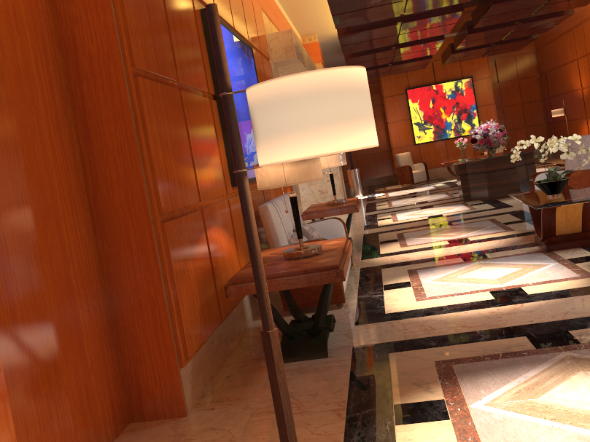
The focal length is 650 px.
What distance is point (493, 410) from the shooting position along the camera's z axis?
9.67ft

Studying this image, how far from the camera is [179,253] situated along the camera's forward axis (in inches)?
143

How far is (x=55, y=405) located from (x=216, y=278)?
1662 mm

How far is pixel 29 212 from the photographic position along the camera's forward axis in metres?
2.83

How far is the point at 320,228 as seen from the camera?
6.94 metres

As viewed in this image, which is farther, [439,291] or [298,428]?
[439,291]

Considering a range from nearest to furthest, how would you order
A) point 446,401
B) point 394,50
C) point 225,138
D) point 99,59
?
point 446,401 < point 99,59 < point 225,138 < point 394,50

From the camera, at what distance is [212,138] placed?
4819mm

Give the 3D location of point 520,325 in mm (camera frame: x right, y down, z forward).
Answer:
(1399, 646, 4103)

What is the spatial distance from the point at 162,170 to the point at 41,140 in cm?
72

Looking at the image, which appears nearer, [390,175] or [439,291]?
[439,291]

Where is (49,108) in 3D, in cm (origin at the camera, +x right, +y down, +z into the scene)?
(-122, -56, 315)

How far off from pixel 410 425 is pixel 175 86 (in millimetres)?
2511

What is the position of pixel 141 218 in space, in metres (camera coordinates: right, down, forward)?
(-0.81, -0.02, 3.40)

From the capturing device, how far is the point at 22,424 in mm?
2558

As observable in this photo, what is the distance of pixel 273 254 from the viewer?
474 centimetres

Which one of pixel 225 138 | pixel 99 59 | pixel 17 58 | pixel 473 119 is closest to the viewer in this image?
pixel 17 58

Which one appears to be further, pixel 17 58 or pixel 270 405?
pixel 270 405

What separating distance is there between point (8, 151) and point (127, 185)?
2.47ft

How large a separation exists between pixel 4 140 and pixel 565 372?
2.83 meters

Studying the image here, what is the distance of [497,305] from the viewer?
463 cm

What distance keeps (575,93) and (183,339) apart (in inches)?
679

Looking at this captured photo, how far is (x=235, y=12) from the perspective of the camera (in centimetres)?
664
